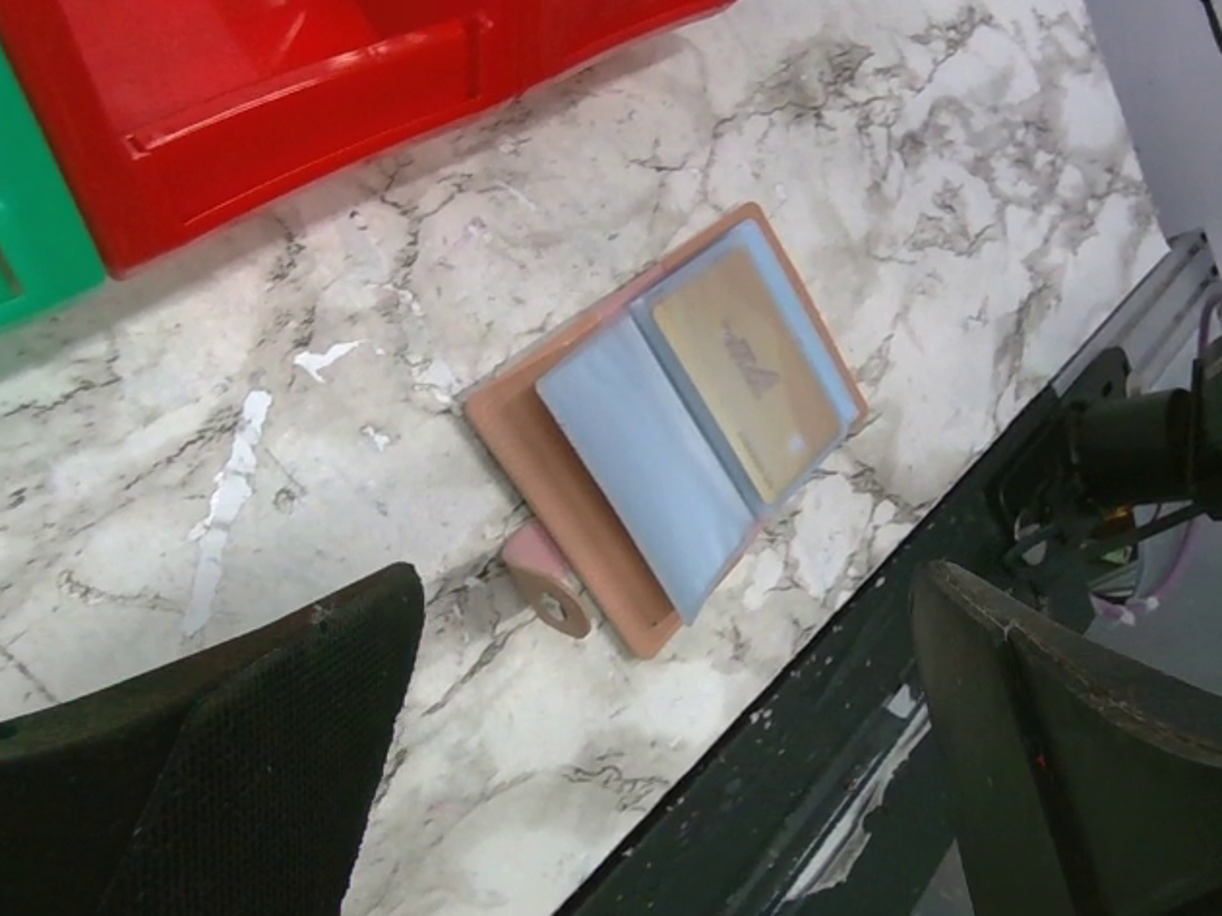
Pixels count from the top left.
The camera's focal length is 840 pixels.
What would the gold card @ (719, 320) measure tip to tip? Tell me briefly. Roughly 8.5 cm at its longest.
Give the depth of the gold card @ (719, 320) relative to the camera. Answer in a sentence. The depth is 31.3 cm.
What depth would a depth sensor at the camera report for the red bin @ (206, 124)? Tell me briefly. Around 17.4 cm.
